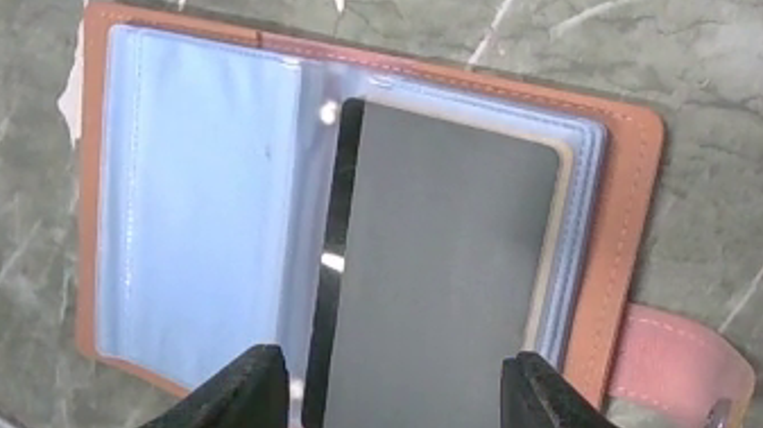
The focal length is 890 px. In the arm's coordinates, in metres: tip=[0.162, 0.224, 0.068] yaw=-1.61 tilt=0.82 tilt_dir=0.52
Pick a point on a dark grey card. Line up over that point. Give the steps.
Dark grey card: at (451, 198)
Going straight down, the gripper lands at: (528, 295)
Offset right in the image: about -0.020 m
Offset up in the image: about 0.019 m
Image right, in the arm's axes = (cos(yaw), sin(yaw)) = (cos(-1.61), sin(-1.61)) = (-0.039, -0.999)
Image up, in the arm's axes = (-sin(yaw), cos(yaw)) = (0.999, -0.039)
Move = offset right * image right + offset up * image up = -0.020 * (-0.039, -0.999) + 0.019 * (0.999, -0.039) = (0.020, 0.019) m
Goal = tip + move = (0.162, 0.224) + (0.020, 0.019) = (0.182, 0.243) m
Length of the move = sqrt(0.020^2 + 0.019^2) = 0.028 m
Lined up to begin with (within 0.02 m)? 0.028 >= 0.02, so no
